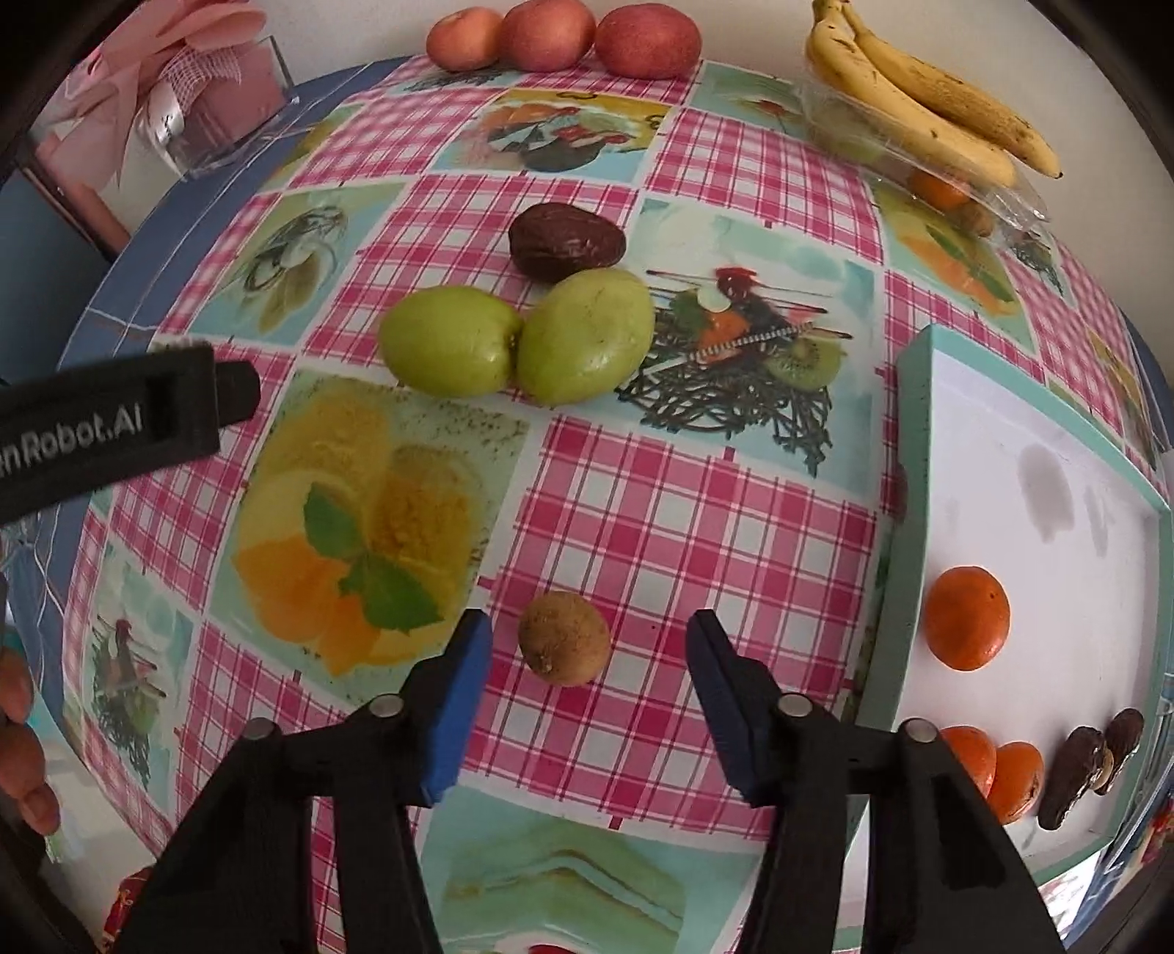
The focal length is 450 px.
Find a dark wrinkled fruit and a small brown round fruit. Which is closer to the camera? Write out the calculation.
Dark wrinkled fruit: pixel (566, 241), depth ≈ 14.5 cm
Small brown round fruit: pixel (563, 639), depth ≈ 11.5 cm
Compare the depths: 11.5 < 14.5
Closer: small brown round fruit
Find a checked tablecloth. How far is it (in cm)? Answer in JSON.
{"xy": [661, 514], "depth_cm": 14.5}
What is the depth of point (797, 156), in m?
0.189
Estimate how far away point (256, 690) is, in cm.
13.2
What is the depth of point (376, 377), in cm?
16.2
